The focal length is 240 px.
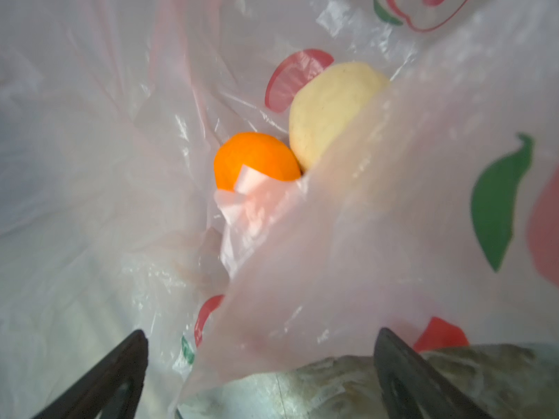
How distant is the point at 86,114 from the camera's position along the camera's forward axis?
0.240 metres

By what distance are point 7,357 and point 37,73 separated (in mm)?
305

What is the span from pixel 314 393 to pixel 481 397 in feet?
0.293

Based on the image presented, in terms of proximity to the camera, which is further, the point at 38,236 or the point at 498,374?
the point at 38,236

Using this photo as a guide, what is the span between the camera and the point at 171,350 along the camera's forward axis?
0.168m

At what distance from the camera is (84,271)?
196 mm

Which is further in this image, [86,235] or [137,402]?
[86,235]

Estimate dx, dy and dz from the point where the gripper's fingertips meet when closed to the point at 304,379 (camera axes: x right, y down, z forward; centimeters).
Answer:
(2.4, 5.1, 5.7)

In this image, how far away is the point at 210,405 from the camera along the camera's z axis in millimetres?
156

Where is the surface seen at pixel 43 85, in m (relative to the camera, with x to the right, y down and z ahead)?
(-0.292, -0.144, 0.265)

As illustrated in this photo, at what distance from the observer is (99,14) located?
0.277m

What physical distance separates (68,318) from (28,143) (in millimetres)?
199

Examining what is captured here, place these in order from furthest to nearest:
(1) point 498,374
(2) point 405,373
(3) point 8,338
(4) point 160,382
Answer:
(3) point 8,338 → (4) point 160,382 → (1) point 498,374 → (2) point 405,373

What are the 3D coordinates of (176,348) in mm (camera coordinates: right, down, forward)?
(-77, 96, 168)

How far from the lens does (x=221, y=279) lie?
0.572ft

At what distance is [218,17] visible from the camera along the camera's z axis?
0.238m

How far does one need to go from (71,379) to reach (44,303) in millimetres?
68

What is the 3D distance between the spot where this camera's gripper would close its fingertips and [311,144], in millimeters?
99

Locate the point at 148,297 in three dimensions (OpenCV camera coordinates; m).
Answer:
(-0.106, 0.066, 0.181)

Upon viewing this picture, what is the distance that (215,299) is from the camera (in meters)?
0.171

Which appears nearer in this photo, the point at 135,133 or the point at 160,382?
the point at 160,382

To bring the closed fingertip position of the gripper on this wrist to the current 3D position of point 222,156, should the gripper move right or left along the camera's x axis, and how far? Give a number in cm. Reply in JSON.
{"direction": "left", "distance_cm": 2.7}

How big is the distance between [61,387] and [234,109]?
255mm

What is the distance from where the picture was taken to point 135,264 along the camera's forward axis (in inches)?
7.47

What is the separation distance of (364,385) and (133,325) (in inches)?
6.67

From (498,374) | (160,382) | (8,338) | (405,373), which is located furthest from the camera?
(8,338)

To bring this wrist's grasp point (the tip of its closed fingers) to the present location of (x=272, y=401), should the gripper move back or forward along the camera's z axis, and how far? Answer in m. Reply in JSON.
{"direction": "forward", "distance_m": 0.057}
